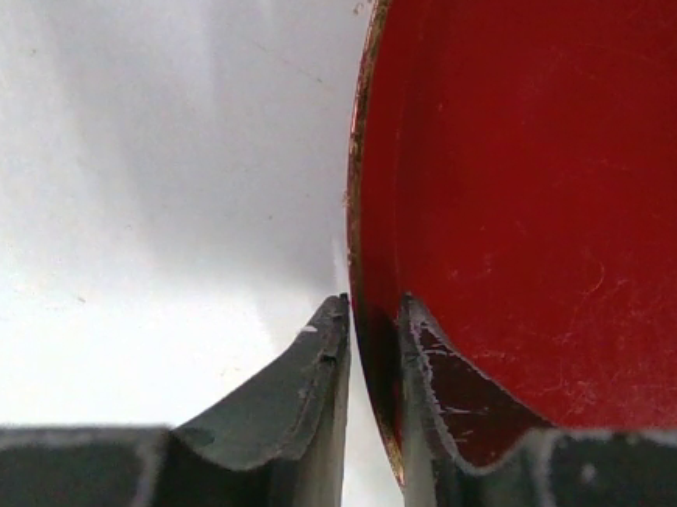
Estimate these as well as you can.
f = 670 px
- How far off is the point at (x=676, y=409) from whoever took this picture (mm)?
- About 156 mm from the camera.
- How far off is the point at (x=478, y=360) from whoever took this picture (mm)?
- About 152 mm from the camera.
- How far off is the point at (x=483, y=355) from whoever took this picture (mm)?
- About 152 mm from the camera.
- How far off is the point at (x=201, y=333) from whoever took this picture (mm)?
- About 161 mm from the camera.
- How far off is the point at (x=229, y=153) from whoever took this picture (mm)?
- About 154 mm from the camera.
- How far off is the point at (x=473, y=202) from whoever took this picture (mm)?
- About 144 mm from the camera.
